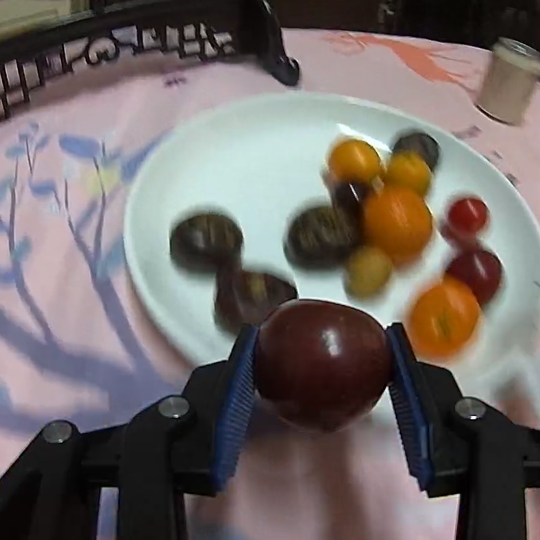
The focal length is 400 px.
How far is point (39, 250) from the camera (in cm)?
21.1
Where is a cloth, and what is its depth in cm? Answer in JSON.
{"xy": [28, 338], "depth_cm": 17.0}
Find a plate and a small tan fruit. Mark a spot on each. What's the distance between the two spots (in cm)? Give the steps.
Plate: at (203, 156), depth ~ 26.3 cm
Small tan fruit: at (368, 271), depth ~ 20.4 cm
Offset in the image plane ~ 12.7 cm
Depth offset = 26.3 - 20.4 = 5.9 cm
Distance = sqrt(offset in the image plane**2 + depth offset**2) = sqrt(12.7**2 + 5.9**2) = 14.0 cm
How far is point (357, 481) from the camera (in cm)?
15.2
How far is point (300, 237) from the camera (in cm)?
21.5
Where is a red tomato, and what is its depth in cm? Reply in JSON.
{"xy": [468, 215], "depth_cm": 24.3}
